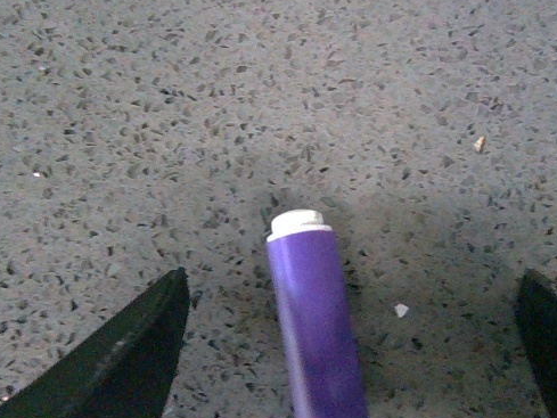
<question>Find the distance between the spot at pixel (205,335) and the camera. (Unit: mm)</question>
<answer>about 108 mm</answer>
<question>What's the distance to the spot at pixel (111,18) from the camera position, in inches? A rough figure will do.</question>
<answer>about 5 in</answer>
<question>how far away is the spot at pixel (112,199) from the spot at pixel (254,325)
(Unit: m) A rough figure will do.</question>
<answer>about 0.05 m</answer>
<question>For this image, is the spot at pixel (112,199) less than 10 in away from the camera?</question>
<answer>yes</answer>
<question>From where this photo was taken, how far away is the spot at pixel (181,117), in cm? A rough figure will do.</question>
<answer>about 12 cm</answer>
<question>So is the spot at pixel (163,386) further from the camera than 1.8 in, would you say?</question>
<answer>yes</answer>
